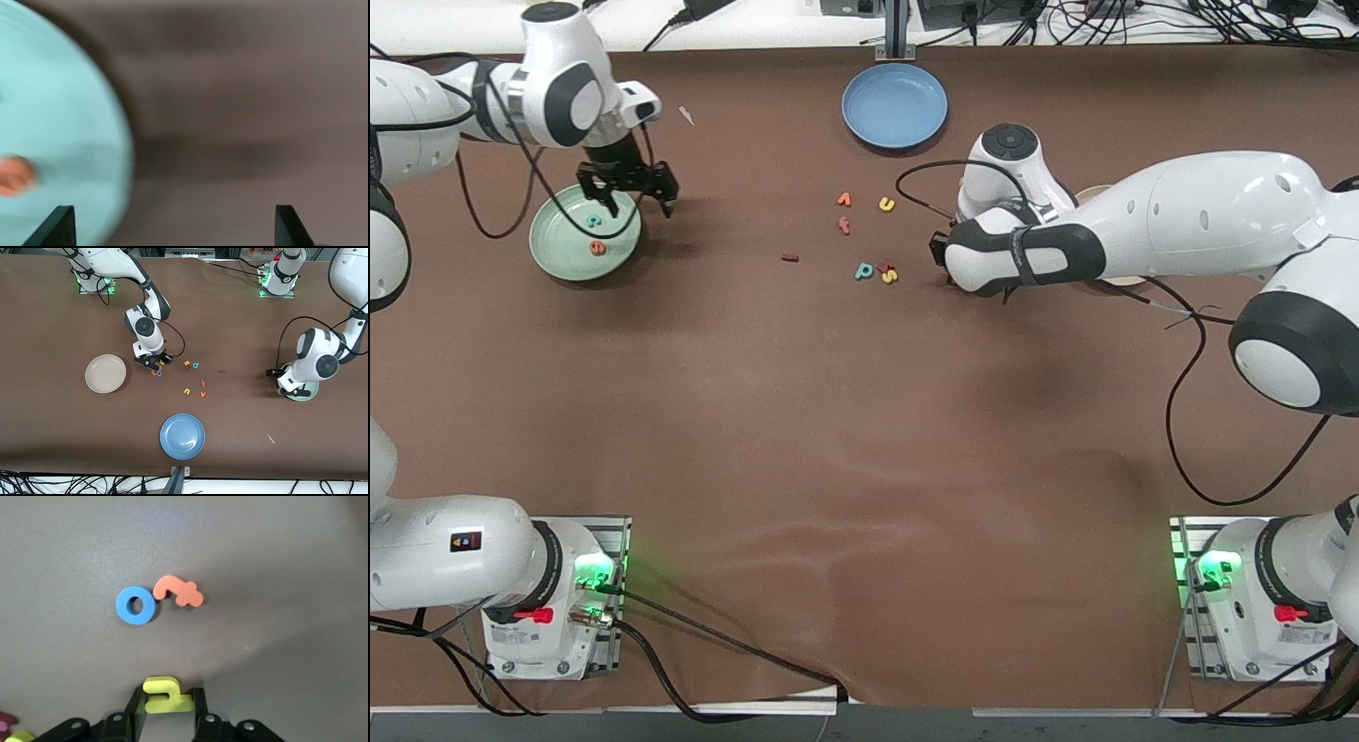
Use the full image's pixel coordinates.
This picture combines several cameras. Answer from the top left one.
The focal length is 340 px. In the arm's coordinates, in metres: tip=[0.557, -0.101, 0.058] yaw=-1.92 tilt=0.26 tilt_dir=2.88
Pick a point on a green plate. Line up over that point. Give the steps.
Green plate: pixel (47, 124)
Spot straight below the gripper: (179, 146)
Offset right in the picture ≈ -0.079 m
Offset up in the picture ≈ 0.022 m
Picture right, in the arm's axes = (cos(yaw), sin(yaw)) = (cos(-1.92), sin(-1.92)) = (-0.342, -0.940)
Picture up, in the arm's axes = (-sin(yaw), cos(yaw)) = (0.940, -0.342)
Move = offset right × picture right + offset up × picture up = -0.079 × (-0.342, -0.940) + 0.022 × (0.940, -0.342) = (0.048, 0.067) m
Target = tip + move = (0.557, -0.101) + (0.048, 0.067) = (0.605, -0.034) m
Length of the move = √(0.048² + 0.067²) = 0.082 m
Lined up to begin with (within 0.02 m)? 0.082 ≥ 0.02, so no
